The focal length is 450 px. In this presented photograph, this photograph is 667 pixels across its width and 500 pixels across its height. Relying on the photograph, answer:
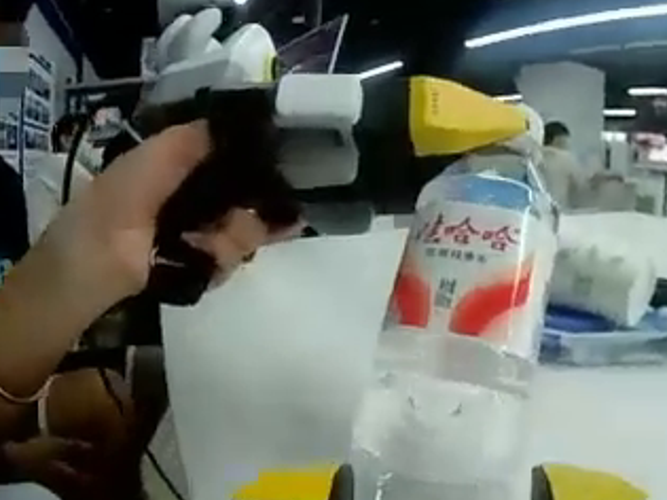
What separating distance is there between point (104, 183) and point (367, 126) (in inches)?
4.49

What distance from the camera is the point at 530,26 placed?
155.13 inches

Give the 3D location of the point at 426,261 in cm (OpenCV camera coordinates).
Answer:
(3.0, 0.4, 14.1)

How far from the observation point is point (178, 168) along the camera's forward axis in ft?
0.603

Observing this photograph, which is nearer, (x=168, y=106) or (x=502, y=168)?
(x=502, y=168)

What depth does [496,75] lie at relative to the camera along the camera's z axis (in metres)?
4.449

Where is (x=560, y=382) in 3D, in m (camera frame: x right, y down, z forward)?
(0.139, 0.083, 0.245)

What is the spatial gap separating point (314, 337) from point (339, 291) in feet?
0.396

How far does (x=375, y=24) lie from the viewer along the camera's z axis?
184.03 inches

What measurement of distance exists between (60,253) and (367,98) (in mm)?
144

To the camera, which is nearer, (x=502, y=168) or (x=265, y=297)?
(x=502, y=168)

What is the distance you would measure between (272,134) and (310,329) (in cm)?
21.7

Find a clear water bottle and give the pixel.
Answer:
[458,325]

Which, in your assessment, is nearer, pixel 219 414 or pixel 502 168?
pixel 502 168

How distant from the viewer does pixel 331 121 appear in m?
0.165

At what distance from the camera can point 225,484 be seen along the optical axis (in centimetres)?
18.1

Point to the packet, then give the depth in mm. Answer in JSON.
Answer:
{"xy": [617, 308], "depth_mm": 260}

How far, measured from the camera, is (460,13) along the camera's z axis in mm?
4334

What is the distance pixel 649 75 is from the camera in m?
3.618
